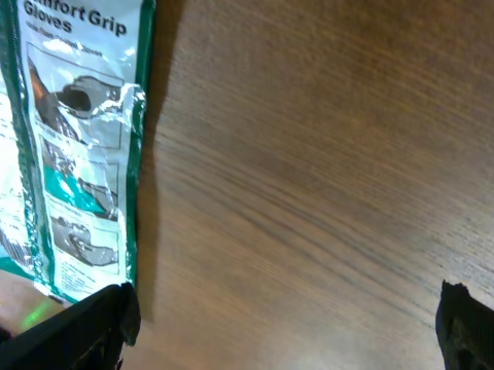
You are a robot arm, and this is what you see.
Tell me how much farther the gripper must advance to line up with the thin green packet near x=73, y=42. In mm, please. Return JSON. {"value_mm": 89}
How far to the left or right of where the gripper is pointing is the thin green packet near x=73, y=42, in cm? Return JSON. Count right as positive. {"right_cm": -9.2}
